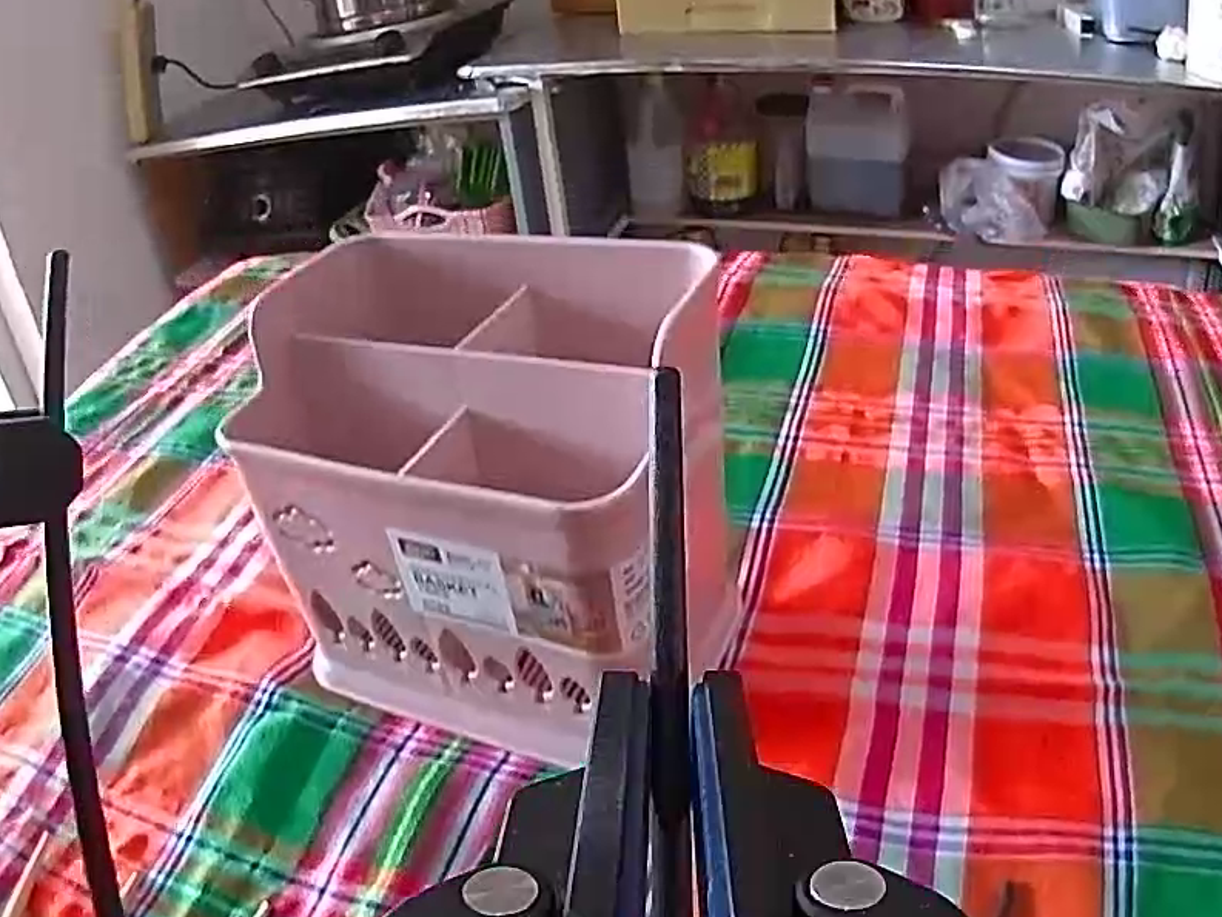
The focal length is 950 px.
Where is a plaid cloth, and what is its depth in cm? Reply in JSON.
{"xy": [1090, 623], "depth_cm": 32.1}
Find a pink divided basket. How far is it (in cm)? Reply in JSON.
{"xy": [438, 449], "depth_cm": 28.2}
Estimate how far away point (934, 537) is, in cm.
37.0
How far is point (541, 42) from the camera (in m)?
1.276
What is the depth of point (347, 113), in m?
1.200
